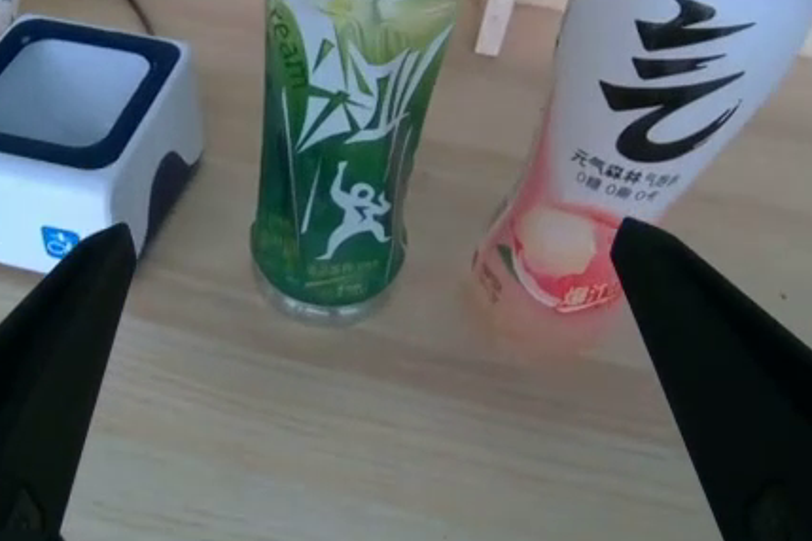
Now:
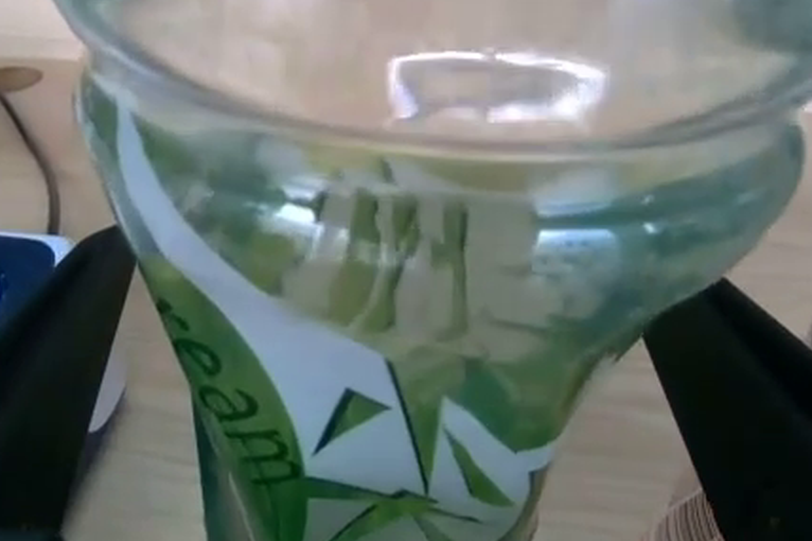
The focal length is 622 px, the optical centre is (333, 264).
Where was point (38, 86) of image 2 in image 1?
out of view
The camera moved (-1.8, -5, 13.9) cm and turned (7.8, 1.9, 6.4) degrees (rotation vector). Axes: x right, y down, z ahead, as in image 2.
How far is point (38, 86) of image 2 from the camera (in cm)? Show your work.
In image 1: out of view, so can't triangulate
Depth by eye ≈ 41.7 cm
